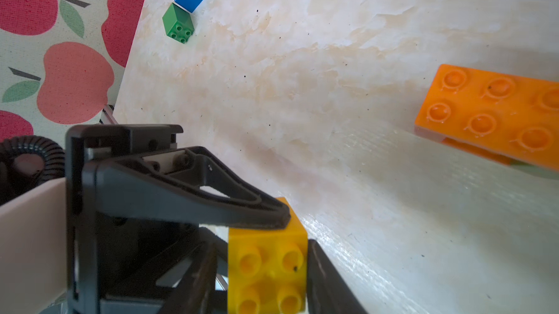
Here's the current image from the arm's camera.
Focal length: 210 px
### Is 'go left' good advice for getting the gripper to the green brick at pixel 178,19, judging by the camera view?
Yes

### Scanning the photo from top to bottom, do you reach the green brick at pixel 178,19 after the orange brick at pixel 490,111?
No

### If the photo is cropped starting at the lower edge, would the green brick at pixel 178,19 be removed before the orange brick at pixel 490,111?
No

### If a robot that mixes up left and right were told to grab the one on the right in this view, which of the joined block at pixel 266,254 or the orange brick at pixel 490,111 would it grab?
The joined block

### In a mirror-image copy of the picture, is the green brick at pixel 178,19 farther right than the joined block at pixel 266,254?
Yes

